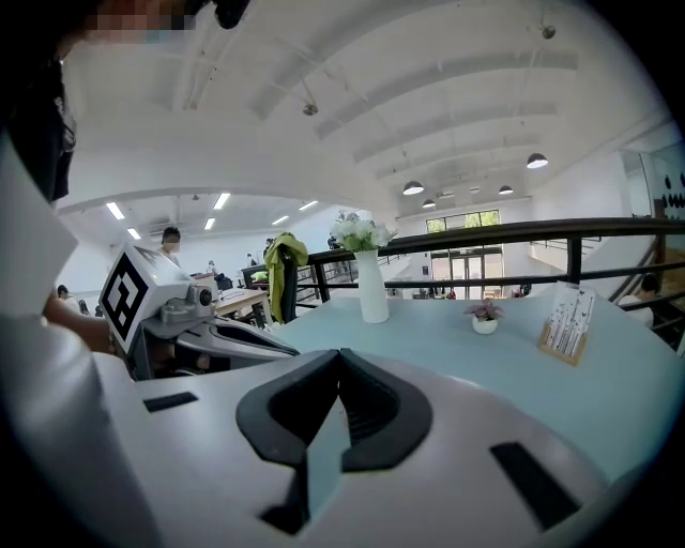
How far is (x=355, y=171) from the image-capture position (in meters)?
4.011

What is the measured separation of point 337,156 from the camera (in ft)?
11.365

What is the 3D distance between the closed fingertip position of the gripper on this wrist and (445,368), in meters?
0.295

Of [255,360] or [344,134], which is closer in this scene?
[255,360]

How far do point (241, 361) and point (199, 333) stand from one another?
4.7cm

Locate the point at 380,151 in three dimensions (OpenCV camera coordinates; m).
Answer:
(0.936, -2.956, 3.406)

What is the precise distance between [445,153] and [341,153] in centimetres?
275.2

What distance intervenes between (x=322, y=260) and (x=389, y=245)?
18.90 inches

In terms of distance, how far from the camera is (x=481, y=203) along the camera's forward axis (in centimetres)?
424.4

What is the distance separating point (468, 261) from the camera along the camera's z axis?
491.0cm

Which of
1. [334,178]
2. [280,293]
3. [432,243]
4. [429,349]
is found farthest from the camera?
[334,178]

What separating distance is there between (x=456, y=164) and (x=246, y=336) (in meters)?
5.661

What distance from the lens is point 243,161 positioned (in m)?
2.021

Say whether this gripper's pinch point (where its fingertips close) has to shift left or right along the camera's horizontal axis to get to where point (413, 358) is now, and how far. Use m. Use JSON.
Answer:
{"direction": "right", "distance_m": 0.164}

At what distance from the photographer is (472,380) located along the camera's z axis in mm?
208

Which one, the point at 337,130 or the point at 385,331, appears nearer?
the point at 385,331

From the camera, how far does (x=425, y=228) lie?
5397mm

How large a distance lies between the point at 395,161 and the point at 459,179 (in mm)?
2264

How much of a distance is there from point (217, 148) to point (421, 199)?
5774 millimetres

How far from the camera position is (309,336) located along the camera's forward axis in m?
0.494

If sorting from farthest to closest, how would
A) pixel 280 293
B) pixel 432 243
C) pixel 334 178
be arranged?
1. pixel 334 178
2. pixel 280 293
3. pixel 432 243

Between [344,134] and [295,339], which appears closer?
[295,339]

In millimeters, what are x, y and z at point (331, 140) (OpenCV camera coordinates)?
(-252, -2917, 3038)

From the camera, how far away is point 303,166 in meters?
2.886

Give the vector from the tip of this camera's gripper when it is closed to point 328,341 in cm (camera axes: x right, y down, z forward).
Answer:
(-3.5, 15.4, 34.1)

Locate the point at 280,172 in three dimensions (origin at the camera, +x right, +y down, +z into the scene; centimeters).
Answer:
(-110.8, -177.0, 254.9)

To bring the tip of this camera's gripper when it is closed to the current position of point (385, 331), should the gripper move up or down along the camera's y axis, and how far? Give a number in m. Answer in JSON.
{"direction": "down", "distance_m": 0.124}
